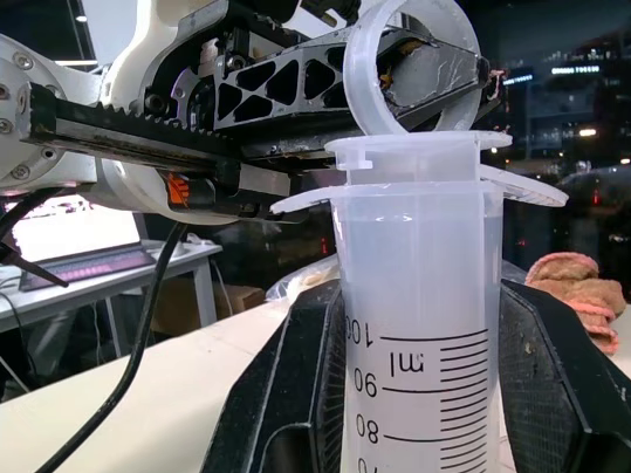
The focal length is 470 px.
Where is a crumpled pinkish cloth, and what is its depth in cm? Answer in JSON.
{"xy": [578, 287], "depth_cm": 56.9}
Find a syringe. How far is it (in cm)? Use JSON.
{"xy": [415, 386], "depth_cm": 8.7}
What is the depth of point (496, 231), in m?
0.086
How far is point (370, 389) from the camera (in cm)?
8.9
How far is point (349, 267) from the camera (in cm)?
8.9
